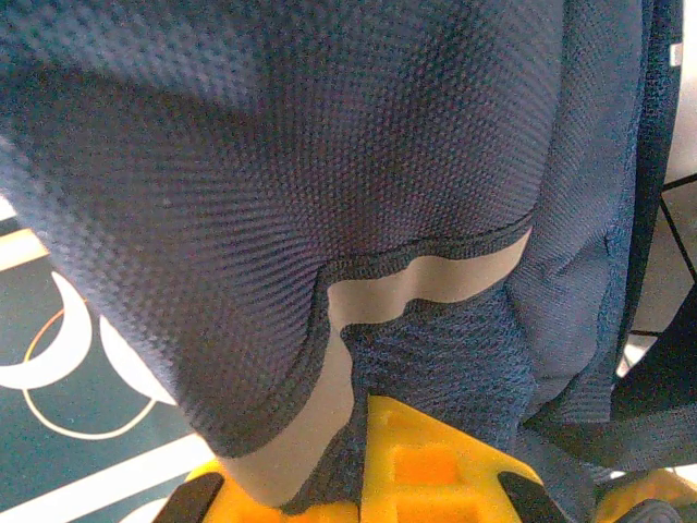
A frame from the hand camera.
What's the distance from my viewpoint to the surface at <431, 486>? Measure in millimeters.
60 millimeters
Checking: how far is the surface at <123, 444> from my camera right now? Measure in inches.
23 inches
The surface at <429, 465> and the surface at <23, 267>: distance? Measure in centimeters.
69 centimeters
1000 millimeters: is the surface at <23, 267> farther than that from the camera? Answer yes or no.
no
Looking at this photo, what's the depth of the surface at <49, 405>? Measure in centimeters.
57 centimeters
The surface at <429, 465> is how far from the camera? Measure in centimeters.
7 centimeters
